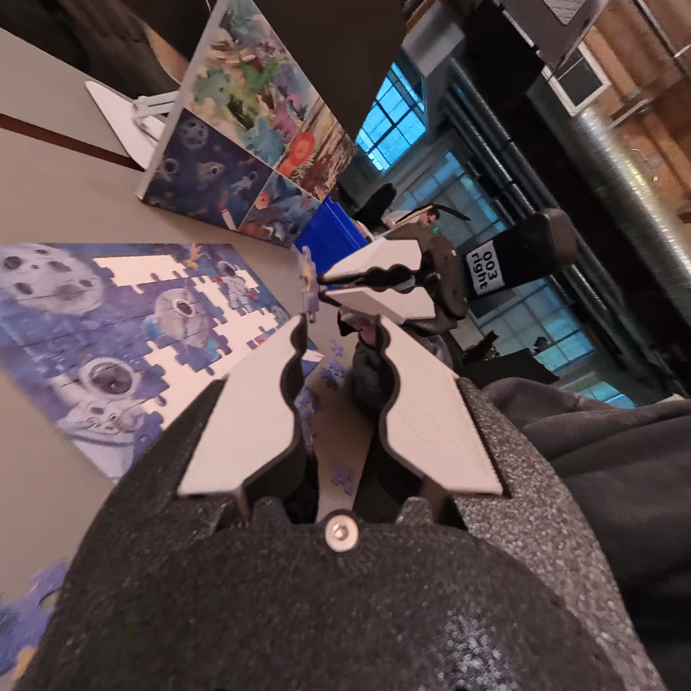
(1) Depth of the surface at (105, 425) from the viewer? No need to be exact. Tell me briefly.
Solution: 0.2 metres.
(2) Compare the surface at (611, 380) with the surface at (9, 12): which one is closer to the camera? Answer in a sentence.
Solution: It looks like the surface at (9, 12) is nearer.
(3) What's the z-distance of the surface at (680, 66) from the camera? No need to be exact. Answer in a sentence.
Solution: The surface at (680, 66) sits about 2.1 metres away.
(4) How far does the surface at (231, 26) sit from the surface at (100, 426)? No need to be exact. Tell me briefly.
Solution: Around 0.4 metres, point to point.
